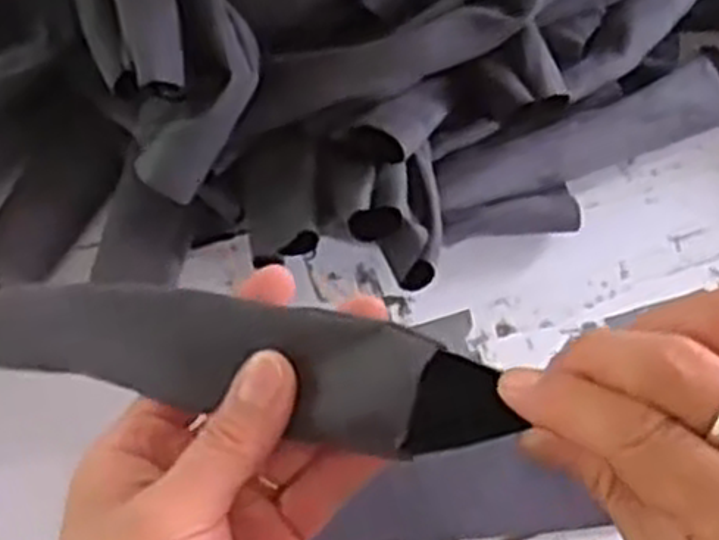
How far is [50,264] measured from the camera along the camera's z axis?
0.472 m

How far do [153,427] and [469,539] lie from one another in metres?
0.142

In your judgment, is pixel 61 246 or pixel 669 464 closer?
pixel 669 464

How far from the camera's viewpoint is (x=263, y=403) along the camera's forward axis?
32.1 cm

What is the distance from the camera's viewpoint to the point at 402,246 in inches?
16.74

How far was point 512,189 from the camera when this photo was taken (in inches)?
18.53

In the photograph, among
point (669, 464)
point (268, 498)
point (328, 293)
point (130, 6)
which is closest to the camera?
point (669, 464)

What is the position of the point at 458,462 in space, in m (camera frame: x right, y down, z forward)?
(0.038, 0.075, 0.415)

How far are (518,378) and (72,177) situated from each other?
0.881ft

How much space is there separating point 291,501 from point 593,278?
201mm

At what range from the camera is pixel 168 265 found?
454 mm

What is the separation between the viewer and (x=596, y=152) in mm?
488

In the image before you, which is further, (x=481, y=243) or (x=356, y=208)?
(x=481, y=243)

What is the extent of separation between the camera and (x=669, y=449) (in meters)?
0.255

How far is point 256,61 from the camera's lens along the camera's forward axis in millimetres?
435

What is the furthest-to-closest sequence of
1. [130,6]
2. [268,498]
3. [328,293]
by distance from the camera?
[328,293]
[130,6]
[268,498]

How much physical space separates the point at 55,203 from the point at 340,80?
0.477ft

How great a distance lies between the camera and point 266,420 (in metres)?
0.320

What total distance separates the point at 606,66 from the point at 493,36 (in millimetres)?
89

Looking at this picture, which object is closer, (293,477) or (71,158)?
(293,477)

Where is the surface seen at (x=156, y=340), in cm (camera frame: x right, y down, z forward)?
(-6.5, 2.3, 34.4)

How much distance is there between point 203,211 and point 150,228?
0.027 m

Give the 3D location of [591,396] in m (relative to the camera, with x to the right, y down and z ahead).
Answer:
(0.059, 0.032, 0.272)
